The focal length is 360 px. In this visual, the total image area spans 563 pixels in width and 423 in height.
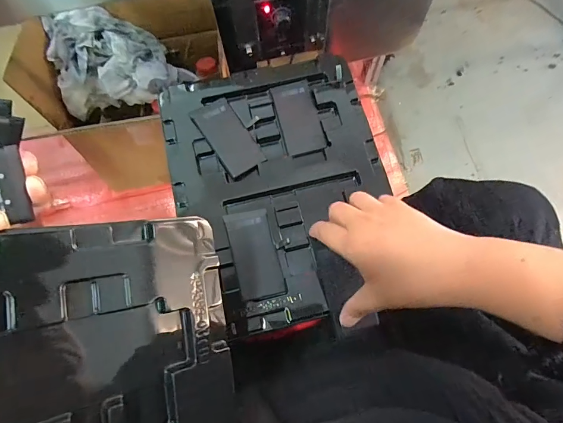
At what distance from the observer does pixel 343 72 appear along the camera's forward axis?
0.397 metres

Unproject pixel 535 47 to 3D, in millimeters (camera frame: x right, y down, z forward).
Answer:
(835, -537, 1170)

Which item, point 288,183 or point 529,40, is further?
point 529,40

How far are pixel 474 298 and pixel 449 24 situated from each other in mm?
1280

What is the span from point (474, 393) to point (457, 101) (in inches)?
41.87

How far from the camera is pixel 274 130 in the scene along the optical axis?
0.396 meters

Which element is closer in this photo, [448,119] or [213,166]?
[213,166]

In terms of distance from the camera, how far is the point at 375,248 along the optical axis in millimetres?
266

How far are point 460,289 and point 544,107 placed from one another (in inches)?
49.10

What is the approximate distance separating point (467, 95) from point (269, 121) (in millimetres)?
992

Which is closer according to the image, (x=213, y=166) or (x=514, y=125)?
(x=213, y=166)

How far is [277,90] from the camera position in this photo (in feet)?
1.341

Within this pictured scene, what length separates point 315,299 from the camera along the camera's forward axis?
0.339 m

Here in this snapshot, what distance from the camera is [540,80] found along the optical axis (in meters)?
1.174

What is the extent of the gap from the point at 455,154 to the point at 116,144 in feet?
3.088

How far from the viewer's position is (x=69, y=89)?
0.791 m

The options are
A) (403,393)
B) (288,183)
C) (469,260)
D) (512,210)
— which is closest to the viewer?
(469,260)

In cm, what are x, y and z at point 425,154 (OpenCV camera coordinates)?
(43.7, -17.5, 108.3)

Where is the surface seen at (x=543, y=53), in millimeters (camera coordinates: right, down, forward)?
(862, -520, 1170)

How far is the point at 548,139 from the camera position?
115.8 cm

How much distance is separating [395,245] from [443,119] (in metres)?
1.003

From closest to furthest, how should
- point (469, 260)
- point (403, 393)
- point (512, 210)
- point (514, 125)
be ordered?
point (469, 260) < point (403, 393) < point (512, 210) < point (514, 125)

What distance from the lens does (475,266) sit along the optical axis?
0.241 metres
